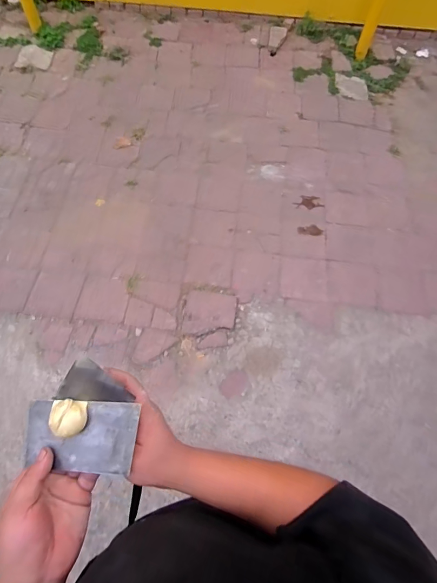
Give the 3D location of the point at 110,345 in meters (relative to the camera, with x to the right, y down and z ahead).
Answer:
(-0.497, 0.251, 1.642)

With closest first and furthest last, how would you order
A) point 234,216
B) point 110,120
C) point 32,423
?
point 32,423
point 234,216
point 110,120

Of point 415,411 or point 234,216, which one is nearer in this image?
point 415,411

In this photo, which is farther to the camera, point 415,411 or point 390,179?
point 390,179

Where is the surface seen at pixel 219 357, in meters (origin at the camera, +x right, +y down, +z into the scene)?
(0.006, 0.301, 1.633)

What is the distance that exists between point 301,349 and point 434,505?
78.7 cm

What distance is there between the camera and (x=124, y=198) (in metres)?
2.023

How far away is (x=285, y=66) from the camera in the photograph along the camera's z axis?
2491 mm

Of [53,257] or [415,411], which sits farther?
[53,257]

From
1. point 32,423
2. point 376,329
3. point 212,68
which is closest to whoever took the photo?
point 32,423

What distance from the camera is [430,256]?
1.877 m

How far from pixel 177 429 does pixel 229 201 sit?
1.247 m

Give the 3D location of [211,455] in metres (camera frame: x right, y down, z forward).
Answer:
(-0.008, 0.196, 0.425)

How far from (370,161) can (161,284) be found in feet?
4.861

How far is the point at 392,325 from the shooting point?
171.0 centimetres

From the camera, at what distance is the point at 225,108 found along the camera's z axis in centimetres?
229.7

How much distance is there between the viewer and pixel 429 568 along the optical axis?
28.9 cm

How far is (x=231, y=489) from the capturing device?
16.50 inches

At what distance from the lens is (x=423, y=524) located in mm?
1377

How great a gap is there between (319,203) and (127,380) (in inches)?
74.89

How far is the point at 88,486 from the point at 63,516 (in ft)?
0.120

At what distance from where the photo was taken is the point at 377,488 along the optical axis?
1.438 metres

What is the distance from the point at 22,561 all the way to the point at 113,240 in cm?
170.2
